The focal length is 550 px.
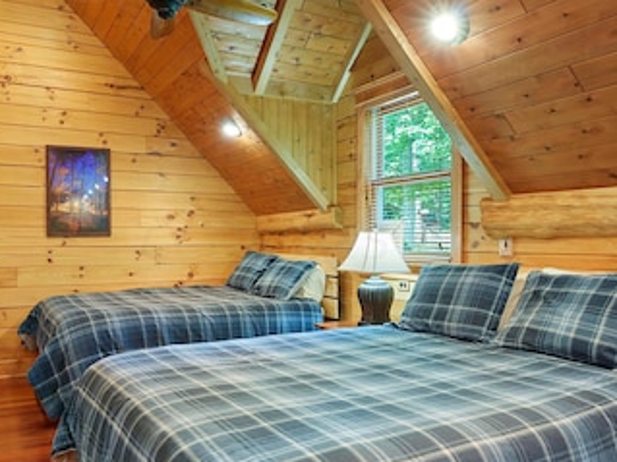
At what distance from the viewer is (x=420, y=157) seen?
3.69 metres

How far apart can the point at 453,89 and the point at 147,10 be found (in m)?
2.26

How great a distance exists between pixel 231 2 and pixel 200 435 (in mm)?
2200

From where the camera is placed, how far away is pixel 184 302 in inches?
149

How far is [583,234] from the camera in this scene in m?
2.69

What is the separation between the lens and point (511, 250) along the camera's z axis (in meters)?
3.02

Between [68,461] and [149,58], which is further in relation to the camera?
[149,58]

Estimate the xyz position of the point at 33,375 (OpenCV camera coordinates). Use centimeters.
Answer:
(-162, 85, 311)

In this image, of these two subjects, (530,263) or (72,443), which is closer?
(72,443)

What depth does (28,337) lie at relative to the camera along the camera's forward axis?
13.6 ft

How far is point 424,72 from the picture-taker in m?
2.66

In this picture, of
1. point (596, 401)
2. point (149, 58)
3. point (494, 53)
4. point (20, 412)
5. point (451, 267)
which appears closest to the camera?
point (596, 401)

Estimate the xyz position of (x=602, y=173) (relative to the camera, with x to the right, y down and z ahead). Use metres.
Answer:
(1.27, -0.25, 2.53)

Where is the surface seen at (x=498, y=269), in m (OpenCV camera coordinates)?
(0.89, 0.19, 2.69)

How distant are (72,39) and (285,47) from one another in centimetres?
201

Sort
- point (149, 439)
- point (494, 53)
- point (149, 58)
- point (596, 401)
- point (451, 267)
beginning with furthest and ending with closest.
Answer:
point (149, 58), point (451, 267), point (494, 53), point (596, 401), point (149, 439)

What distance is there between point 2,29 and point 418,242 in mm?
3637

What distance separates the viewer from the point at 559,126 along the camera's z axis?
8.09 ft

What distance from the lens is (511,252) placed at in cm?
302

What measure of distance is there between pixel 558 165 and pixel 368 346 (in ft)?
3.98

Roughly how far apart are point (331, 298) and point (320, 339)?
5.66 feet

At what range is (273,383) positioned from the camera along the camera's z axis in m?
1.83

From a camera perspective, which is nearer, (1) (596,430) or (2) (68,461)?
(1) (596,430)
